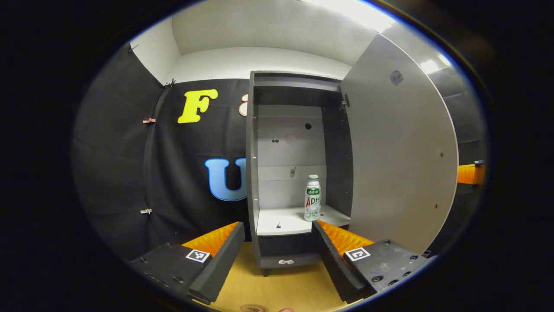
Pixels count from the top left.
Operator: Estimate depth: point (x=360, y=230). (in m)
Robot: approx. 0.347 m
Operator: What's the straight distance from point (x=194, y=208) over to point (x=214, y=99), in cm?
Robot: approx. 88.6 cm
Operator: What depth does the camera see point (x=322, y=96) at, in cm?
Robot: approx. 57.1 cm
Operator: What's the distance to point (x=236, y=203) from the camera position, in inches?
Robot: approx. 32.3 in
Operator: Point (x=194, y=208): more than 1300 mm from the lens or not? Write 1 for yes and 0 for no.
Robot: 0
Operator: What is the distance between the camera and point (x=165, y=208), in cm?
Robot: approx. 70.9 cm
